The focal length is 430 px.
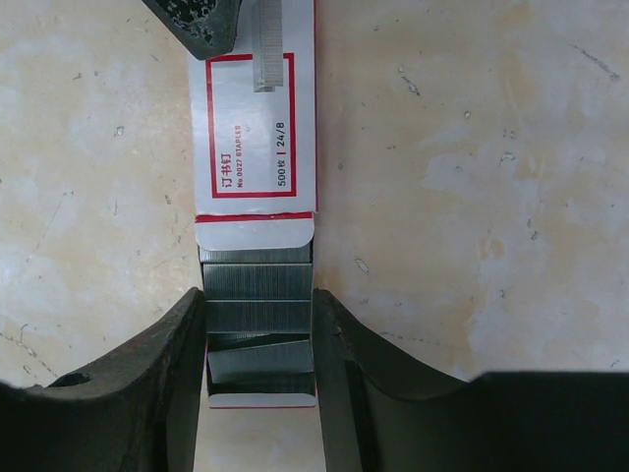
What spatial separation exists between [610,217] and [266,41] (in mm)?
124

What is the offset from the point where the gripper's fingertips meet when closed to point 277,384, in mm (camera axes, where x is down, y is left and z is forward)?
(30, -5, 0)

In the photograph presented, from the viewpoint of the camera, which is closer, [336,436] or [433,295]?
[336,436]

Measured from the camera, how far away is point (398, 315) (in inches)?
6.06

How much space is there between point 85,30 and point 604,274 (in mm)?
193

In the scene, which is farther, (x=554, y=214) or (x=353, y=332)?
(x=554, y=214)

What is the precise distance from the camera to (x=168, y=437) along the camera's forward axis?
7.6 cm

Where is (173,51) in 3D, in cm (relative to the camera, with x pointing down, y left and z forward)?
(-6.1, 4.7, 13.6)

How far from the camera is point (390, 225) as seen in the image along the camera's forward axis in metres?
0.148

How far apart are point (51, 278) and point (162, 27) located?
99 millimetres

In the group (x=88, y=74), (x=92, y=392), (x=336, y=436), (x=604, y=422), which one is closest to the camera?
(x=604, y=422)

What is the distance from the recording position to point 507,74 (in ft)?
0.456

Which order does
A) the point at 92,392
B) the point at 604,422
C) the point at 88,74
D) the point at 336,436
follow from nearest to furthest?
the point at 604,422
the point at 92,392
the point at 336,436
the point at 88,74

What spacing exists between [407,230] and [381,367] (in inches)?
2.92

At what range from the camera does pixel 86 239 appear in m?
0.148

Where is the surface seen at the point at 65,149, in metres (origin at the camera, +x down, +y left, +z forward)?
(-0.030, 0.088, 0.142)

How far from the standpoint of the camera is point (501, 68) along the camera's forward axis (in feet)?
0.454

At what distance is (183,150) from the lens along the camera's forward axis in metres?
0.142

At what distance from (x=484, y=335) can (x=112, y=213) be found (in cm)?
13.9

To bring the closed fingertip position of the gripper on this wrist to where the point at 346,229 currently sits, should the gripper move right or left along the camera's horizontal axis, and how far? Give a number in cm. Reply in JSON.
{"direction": "right", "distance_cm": 2.8}

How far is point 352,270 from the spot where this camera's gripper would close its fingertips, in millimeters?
32

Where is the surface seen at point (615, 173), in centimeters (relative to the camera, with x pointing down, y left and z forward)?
(-2.0, -9.7, 14.5)

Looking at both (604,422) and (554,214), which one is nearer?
(604,422)

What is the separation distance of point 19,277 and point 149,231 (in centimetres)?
5.6

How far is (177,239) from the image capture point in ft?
0.487

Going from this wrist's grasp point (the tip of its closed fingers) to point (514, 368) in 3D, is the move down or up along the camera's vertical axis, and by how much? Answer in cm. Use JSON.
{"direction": "down", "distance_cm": 2.6}

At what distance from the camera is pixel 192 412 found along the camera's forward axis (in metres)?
0.102
